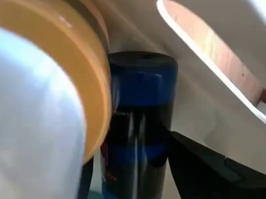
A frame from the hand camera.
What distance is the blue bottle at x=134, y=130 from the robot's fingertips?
2.5 centimetres

